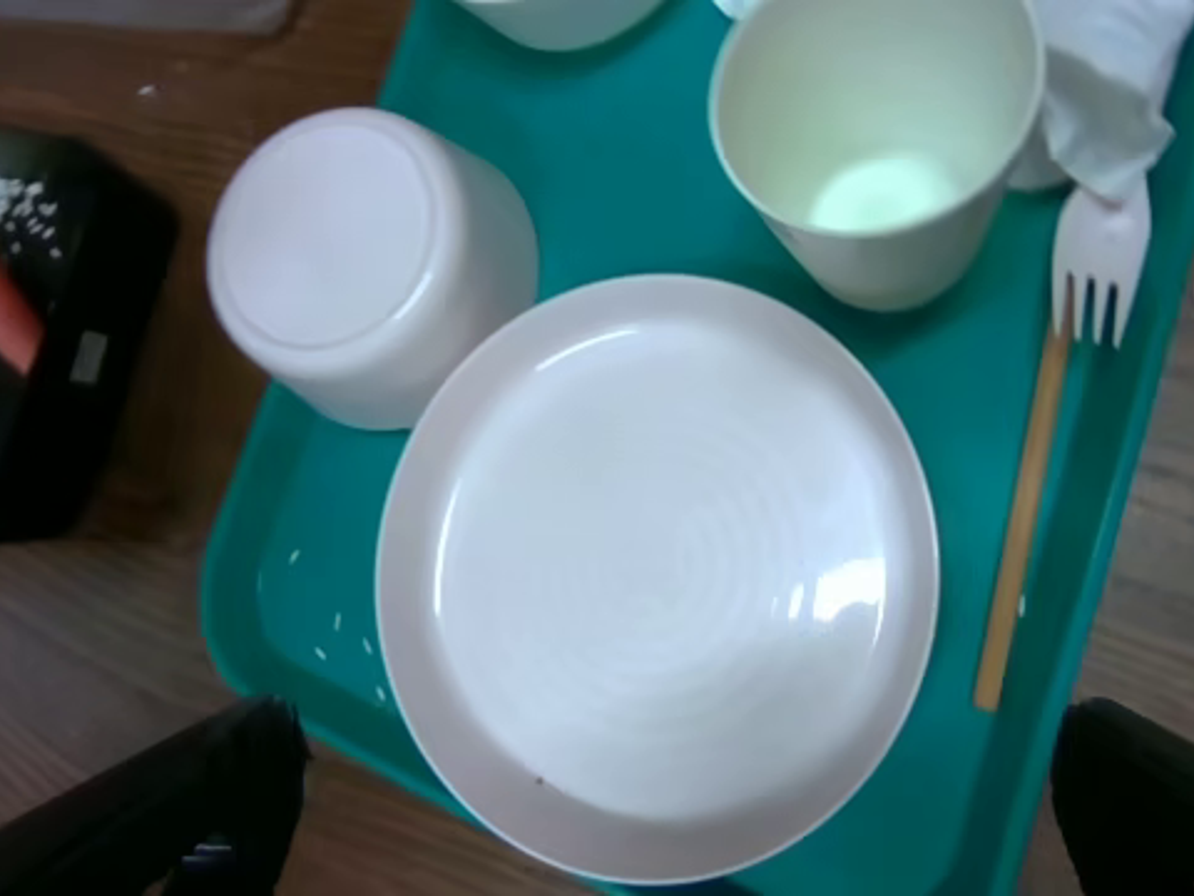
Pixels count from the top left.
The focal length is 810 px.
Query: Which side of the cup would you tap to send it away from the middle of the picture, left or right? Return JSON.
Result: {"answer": "right"}
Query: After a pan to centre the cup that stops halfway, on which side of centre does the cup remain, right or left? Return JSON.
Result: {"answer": "left"}
